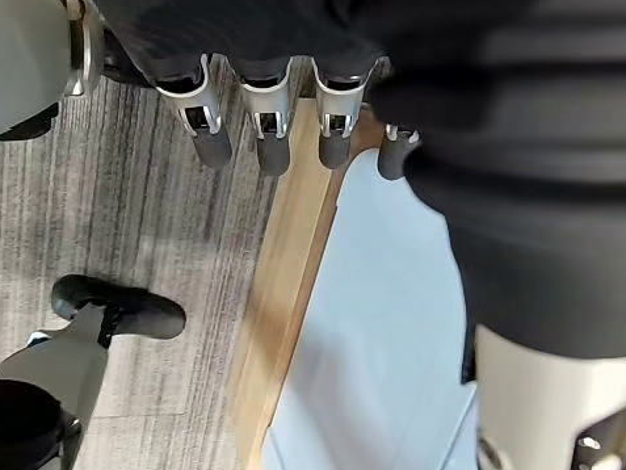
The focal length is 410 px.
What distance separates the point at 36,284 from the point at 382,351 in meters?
0.513

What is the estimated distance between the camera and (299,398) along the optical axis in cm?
43.3

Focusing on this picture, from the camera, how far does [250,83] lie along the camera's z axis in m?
0.137

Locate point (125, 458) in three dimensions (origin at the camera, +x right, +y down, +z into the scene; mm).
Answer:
(-317, 379, 671)

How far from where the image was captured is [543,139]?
5.0 cm

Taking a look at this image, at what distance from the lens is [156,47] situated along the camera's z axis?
0.284 ft

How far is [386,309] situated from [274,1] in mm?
258

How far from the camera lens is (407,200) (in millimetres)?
307

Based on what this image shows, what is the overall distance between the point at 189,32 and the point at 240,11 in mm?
13

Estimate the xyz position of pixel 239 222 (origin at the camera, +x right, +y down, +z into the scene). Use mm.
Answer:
(-111, -19, 616)

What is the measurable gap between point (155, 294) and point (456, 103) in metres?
0.618

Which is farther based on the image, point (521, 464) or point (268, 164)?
point (268, 164)

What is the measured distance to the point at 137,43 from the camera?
0.282 feet

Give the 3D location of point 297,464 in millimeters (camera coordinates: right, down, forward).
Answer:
(-16, 231, 407)

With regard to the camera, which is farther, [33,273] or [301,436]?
[33,273]

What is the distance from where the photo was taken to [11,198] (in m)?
0.525

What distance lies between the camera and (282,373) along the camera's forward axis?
499 millimetres

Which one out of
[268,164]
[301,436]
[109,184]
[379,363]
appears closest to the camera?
[268,164]

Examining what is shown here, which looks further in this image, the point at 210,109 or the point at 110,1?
the point at 210,109

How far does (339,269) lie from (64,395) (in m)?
0.262

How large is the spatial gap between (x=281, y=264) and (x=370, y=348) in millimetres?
249

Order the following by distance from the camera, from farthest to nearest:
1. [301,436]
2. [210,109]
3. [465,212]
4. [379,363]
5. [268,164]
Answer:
[301,436] → [379,363] → [268,164] → [210,109] → [465,212]

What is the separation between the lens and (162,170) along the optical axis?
1.849 ft
